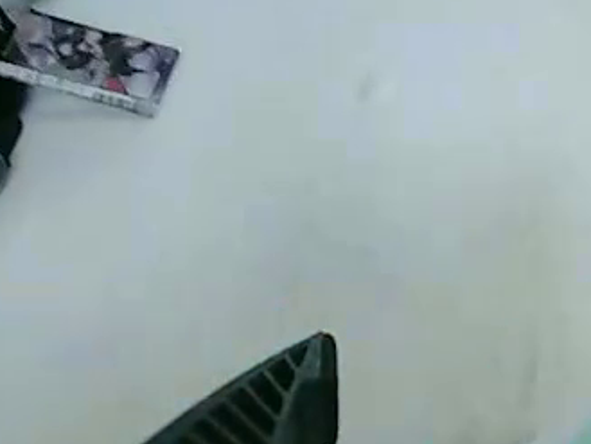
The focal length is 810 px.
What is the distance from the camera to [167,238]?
454 mm

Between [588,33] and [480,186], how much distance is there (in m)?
0.104

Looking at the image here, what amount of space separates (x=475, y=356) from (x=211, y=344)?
134 millimetres

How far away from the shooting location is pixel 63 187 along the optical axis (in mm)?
500

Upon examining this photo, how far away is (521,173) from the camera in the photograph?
39.1 centimetres

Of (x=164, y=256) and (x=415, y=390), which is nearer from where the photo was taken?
(x=415, y=390)

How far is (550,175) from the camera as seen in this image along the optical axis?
38.4 centimetres

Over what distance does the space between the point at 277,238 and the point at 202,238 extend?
4.4cm

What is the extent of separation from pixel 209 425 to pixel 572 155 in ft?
1.041

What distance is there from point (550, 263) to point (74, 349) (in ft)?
0.819

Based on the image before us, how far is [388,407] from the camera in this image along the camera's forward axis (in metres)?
0.363

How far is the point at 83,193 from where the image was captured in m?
0.492

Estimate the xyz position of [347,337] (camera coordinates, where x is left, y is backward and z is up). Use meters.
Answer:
(-0.025, -0.387, -0.055)

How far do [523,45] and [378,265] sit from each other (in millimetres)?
145

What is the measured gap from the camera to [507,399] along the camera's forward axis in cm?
34.3

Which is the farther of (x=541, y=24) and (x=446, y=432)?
(x=541, y=24)

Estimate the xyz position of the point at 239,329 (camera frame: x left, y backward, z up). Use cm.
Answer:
(2.7, -41.0, -5.4)

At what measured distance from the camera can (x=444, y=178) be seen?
0.406m

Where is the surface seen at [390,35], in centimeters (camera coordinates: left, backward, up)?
(-5.5, -46.3, 10.8)

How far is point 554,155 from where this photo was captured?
38.9 cm
